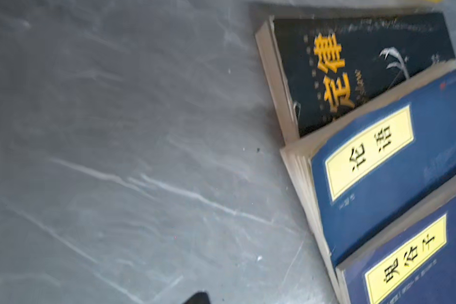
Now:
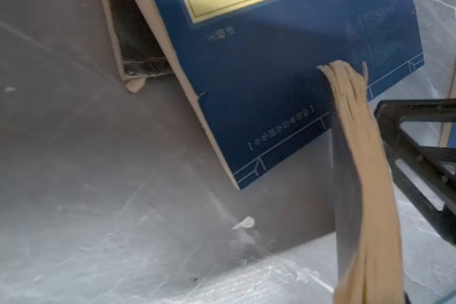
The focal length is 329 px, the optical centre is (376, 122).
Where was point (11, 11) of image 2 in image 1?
[255, 206]
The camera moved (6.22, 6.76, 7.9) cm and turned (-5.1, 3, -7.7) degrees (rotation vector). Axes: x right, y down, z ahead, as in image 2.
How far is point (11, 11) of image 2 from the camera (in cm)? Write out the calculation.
In image 1: (255, 206)
Lens distortion: small, but non-square pixels can throw off triangulation
Estimated depth ≈ 14.6 cm
